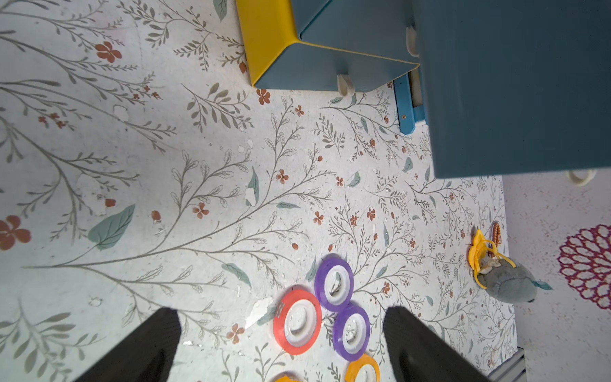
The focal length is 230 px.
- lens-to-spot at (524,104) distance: 9 cm.
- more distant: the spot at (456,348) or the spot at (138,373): The spot at (456,348).
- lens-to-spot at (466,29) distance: 9 cm.
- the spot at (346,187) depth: 29 cm.
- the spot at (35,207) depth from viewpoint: 13 cm.
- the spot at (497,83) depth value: 9 cm.
